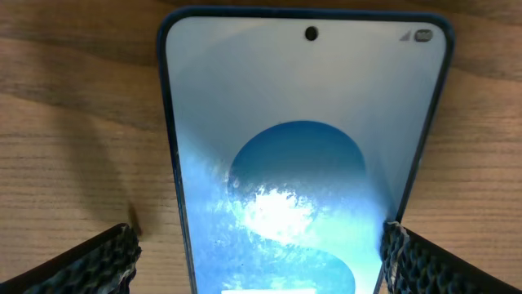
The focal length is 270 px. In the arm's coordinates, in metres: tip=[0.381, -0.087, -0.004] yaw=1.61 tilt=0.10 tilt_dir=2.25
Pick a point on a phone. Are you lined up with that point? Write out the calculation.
Phone: pixel (302, 147)
Going straight down, the gripper lands at: (260, 237)
Gap right in the image ≈ 0.013 m
Gap up in the image ≈ 0.036 m
Image right, in the arm's axes = (cos(yaw), sin(yaw)) = (cos(1.61), sin(1.61)) = (-0.039, 0.999)
Image up, in the arm's axes = (-sin(yaw), cos(yaw)) = (-0.999, -0.039)
Move = gap right × image right + gap up × image up = 0.013 × (-0.039, 0.999) + 0.036 × (-0.999, -0.039) = (-0.036, 0.012) m
New position = tip + move = (0.381, -0.087) + (-0.036, 0.012) = (0.345, -0.075) m
Length of the move = √((-0.036)² + 0.012²) = 0.038 m
Lined up (within 0.02 m)? 0.038 ≥ 0.02, so no
